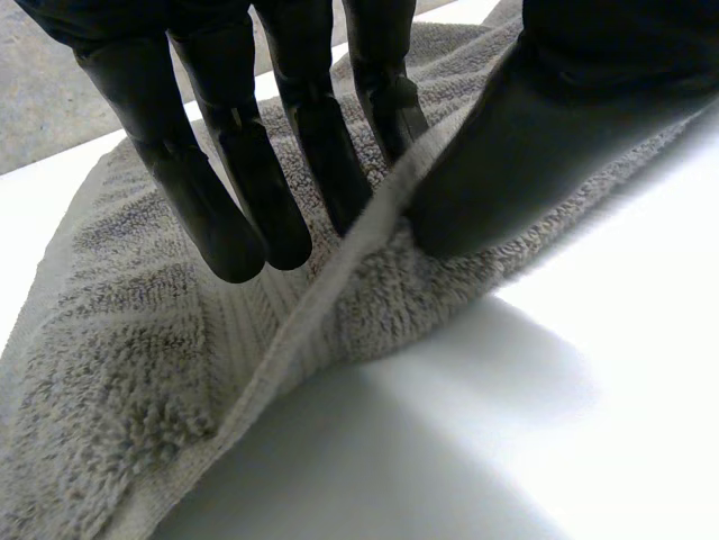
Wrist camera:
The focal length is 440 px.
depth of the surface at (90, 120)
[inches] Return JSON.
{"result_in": 21.7}
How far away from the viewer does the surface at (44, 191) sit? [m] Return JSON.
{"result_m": 0.451}
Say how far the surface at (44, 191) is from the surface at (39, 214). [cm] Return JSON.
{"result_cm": 5.3}
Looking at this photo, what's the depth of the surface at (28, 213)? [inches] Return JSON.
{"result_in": 16.5}
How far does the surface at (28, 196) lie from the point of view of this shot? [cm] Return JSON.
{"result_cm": 45.1}
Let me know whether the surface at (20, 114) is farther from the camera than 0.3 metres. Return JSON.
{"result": true}
